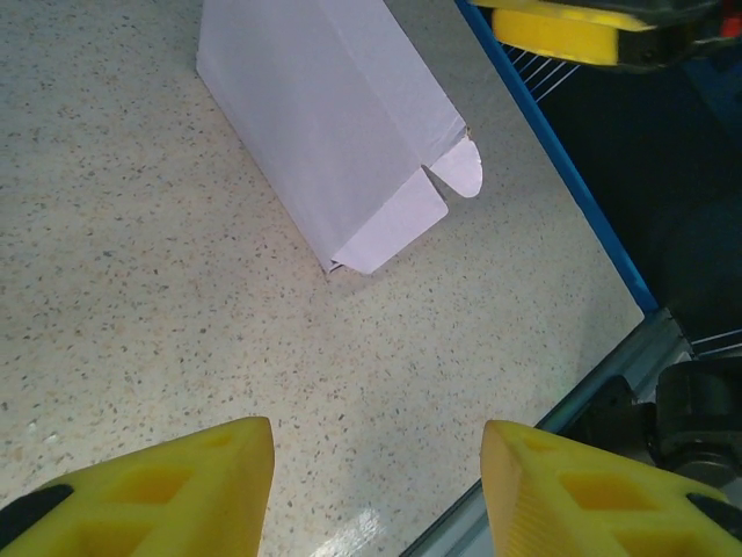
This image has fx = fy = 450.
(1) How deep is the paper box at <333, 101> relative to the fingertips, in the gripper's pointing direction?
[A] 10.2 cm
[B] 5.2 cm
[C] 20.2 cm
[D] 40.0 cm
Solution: C
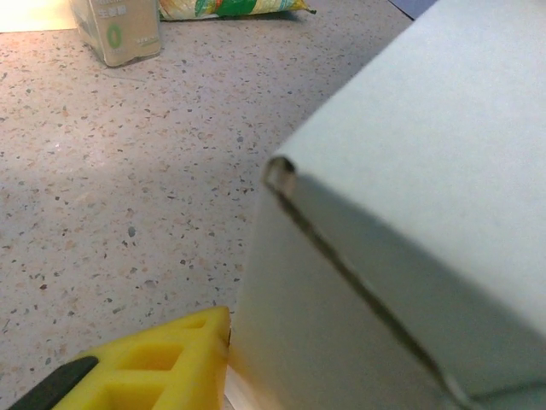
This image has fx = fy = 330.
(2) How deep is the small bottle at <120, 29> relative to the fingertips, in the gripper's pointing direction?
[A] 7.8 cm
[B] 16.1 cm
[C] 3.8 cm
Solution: B
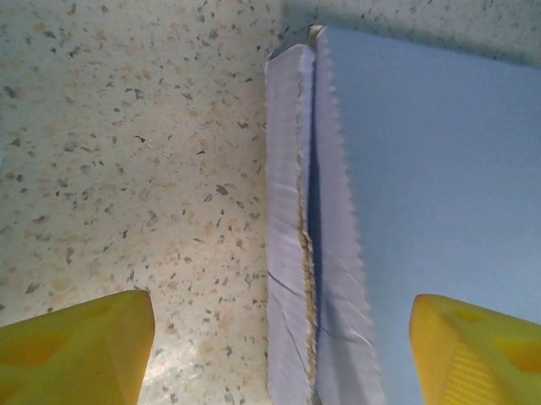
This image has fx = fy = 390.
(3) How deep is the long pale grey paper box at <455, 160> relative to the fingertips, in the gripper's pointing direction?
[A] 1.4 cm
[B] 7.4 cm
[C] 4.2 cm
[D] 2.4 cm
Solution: B
